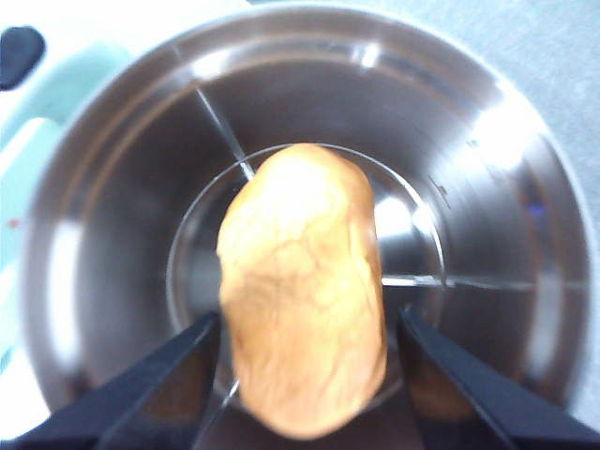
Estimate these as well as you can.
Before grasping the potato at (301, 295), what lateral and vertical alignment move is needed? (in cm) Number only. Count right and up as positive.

(-0.3, 1.2)

